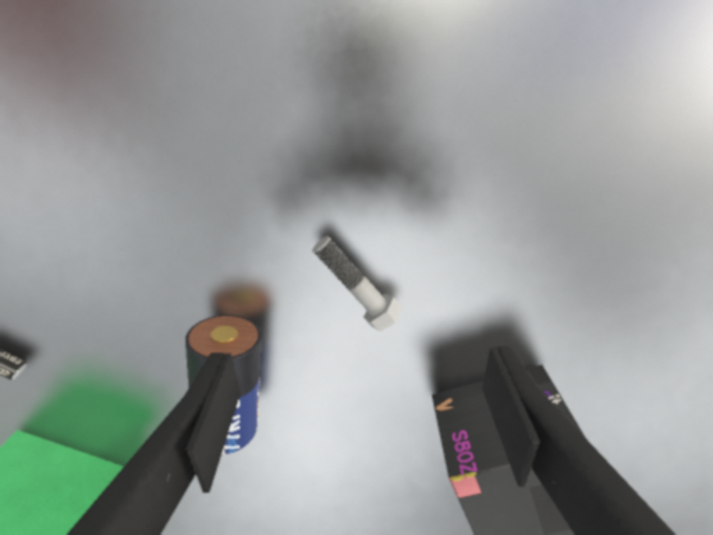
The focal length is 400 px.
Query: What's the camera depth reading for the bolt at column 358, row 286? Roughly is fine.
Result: That's 17cm.
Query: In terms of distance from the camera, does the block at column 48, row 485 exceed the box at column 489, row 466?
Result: yes
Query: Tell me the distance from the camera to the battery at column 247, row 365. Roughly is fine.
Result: Roughly 18cm from the viewpoint.
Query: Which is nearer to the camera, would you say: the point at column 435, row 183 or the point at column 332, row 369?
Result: Pretty sure it's the point at column 435, row 183.
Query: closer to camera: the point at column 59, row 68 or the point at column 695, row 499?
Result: The point at column 59, row 68 is the nearer one.
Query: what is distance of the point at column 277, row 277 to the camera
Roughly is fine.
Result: Depth: 19cm.
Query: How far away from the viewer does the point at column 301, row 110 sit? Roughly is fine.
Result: 15cm, roughly.
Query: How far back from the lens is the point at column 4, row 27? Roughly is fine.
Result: Its depth is about 14cm.
